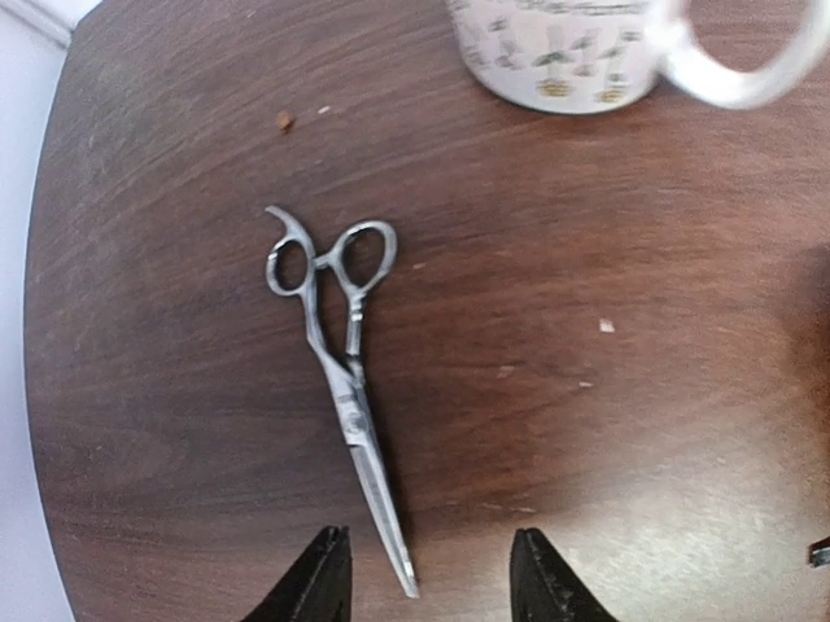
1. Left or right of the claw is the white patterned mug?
right
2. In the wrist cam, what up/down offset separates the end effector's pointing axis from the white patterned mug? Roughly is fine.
up 0.12 m
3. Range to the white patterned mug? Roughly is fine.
0.11 m
